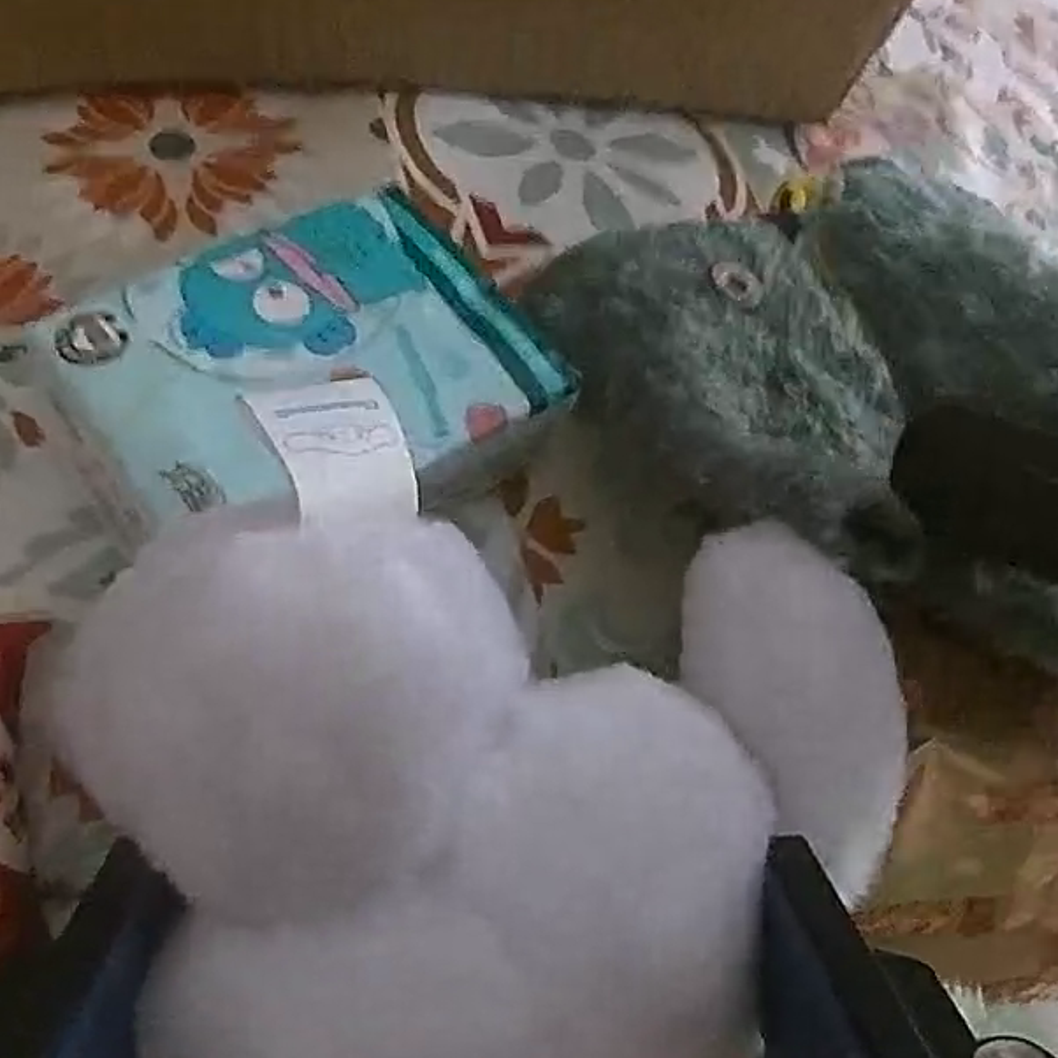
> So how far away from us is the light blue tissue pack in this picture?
14.6 centimetres.
